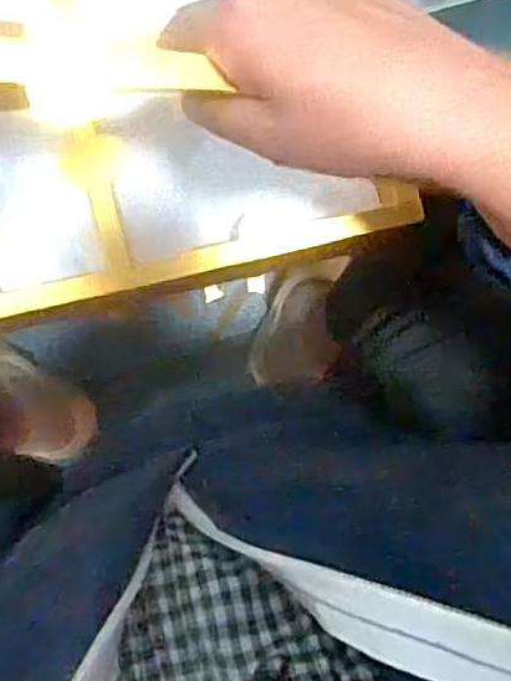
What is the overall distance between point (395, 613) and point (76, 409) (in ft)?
2.487

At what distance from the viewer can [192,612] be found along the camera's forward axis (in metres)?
0.228

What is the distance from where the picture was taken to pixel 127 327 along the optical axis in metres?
0.925

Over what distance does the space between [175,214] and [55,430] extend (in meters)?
0.447

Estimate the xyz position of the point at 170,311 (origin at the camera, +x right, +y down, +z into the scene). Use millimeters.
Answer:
(-106, -40, 940)

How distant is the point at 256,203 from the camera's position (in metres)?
0.520

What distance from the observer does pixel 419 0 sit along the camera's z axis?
59.8 cm

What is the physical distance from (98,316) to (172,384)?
126 mm

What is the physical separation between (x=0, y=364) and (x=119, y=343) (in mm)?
145

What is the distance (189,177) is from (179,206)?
0.85 inches

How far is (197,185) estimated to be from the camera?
0.514 m

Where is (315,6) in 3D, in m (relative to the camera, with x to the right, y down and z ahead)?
(0.021, -0.119, 0.259)

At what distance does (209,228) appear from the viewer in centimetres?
51.8

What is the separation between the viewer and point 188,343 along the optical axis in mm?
952

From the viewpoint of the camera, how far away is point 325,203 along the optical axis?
510 mm

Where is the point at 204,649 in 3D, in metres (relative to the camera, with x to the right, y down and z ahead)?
(-0.014, 0.084, 0.217)

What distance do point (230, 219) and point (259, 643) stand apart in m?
0.343

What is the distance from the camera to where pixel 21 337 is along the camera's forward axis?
86.8cm
